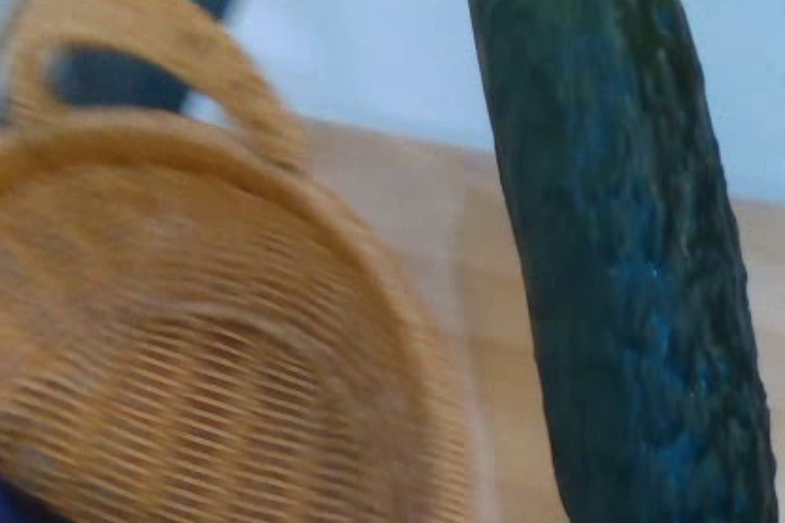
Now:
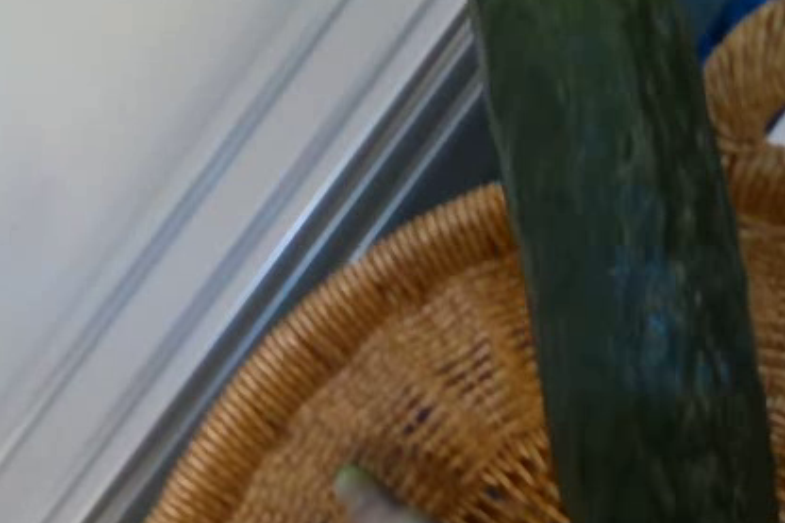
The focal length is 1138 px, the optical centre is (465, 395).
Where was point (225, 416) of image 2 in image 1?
out of view
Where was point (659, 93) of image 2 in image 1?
moved
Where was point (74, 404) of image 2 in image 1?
out of view
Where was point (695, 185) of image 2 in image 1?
moved
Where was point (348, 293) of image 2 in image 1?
out of view
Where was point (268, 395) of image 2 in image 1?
out of view
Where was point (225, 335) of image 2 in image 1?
out of view
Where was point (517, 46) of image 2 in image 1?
moved
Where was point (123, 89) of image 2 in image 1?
out of view
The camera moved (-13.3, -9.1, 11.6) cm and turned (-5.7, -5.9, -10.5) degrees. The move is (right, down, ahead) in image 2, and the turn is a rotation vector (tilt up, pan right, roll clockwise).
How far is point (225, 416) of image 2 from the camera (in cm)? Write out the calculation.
Match in image 1: out of view, so can't triangulate
Depth ≈ 34.6 cm
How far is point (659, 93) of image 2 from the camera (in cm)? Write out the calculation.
Match in image 1: it moved, so can't triangulate
Depth ≈ 14.7 cm
